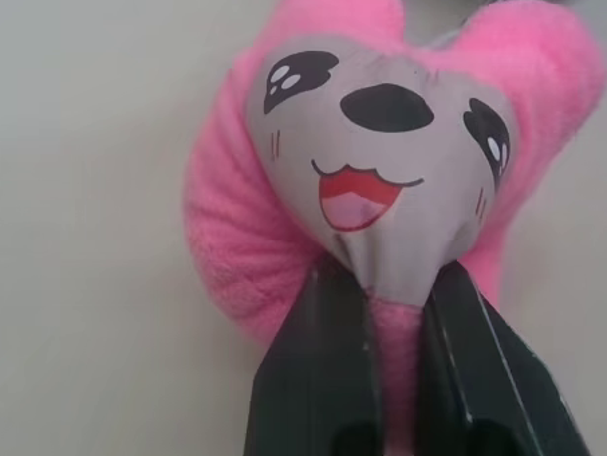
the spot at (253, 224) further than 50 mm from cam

yes

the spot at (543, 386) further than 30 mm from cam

yes

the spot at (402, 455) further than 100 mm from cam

no

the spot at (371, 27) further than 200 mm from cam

no

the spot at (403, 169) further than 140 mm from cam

no

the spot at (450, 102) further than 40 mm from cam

yes

